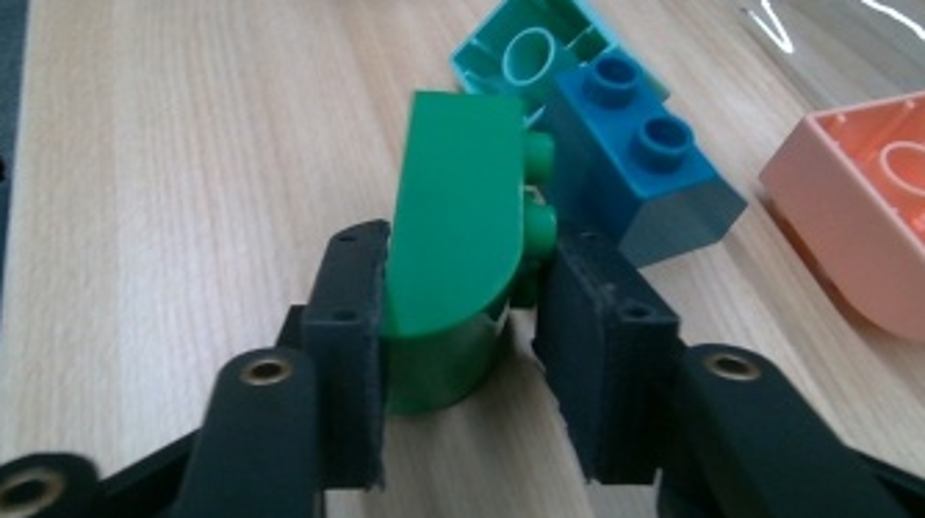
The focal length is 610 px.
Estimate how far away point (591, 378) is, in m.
0.073
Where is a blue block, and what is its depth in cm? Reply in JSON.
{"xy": [638, 167], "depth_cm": 10.3}
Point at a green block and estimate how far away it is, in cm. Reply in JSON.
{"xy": [458, 239], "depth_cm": 8.0}
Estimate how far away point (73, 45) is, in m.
0.158
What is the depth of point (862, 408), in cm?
10.9
